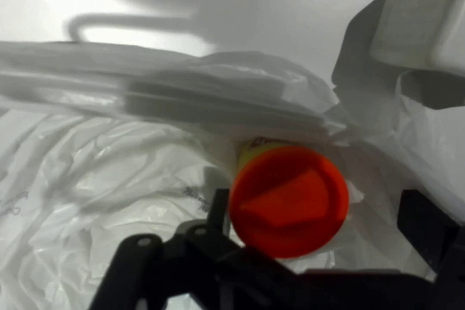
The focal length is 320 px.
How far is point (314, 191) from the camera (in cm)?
13.2
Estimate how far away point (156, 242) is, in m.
0.107
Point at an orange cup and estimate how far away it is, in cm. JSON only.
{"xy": [288, 207], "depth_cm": 13.4}
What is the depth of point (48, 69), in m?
0.145
